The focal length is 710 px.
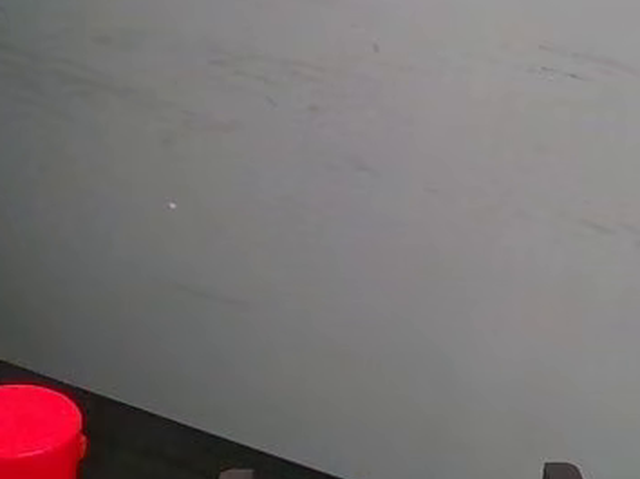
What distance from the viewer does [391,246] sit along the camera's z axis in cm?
71.7

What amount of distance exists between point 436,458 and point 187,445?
39.5cm

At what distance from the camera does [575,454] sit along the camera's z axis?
72.7cm

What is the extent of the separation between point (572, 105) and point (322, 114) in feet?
0.770

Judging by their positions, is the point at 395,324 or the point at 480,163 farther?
the point at 395,324

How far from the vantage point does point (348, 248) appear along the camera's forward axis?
2.392 feet

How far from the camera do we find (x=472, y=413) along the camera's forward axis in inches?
29.33

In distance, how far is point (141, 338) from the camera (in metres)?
0.824

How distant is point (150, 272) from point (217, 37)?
26.8cm

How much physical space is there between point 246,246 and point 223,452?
0.328 meters

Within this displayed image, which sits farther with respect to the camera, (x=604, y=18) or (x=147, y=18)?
(x=147, y=18)

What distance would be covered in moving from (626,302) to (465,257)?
6.24 inches

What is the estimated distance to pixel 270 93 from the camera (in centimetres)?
70.6

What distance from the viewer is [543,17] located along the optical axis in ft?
2.035

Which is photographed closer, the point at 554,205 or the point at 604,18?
the point at 604,18

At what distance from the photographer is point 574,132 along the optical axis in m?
0.640

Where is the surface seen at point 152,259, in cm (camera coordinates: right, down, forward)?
(-18.3, 2.2, 79.2)

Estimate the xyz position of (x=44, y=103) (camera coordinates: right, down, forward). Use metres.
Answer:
(-0.296, -0.146, 0.774)

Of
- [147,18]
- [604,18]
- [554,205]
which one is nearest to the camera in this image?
[604,18]

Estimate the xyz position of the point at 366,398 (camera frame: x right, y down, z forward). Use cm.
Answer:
(5.1, 17.2, 77.3)

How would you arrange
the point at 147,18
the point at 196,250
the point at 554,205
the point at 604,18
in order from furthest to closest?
the point at 196,250, the point at 147,18, the point at 554,205, the point at 604,18

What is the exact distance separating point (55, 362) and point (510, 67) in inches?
24.33

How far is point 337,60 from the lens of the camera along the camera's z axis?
0.680 meters
